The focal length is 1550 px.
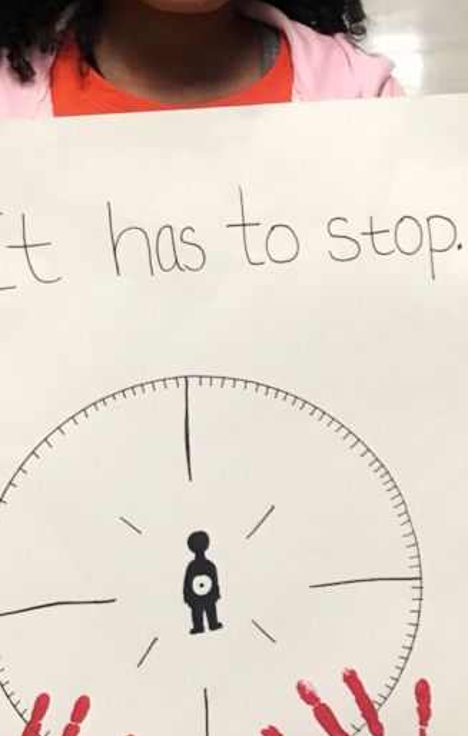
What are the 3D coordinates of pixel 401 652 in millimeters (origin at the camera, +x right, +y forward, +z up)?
(132, 1235, -224)

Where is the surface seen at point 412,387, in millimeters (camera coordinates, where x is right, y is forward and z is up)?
(139, 1208, -15)

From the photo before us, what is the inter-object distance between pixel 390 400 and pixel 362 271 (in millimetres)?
104

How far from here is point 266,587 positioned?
123 cm

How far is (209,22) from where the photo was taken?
4.43 ft

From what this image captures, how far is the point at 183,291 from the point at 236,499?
6.6 inches

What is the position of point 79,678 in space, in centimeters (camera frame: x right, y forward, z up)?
(-12, 122, -24)

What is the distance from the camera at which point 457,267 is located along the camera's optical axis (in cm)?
119

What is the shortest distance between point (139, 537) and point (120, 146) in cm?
30

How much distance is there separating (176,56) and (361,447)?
39 cm

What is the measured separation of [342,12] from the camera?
4.91ft

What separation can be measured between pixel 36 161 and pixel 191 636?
0.39m

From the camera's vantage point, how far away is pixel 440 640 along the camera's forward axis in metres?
1.23

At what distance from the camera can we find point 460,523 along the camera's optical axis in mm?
1222

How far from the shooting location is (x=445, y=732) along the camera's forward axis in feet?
4.07

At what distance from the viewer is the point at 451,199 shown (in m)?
1.19

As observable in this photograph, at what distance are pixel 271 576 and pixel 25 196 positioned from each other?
0.35 meters

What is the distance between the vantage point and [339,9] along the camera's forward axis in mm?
1486
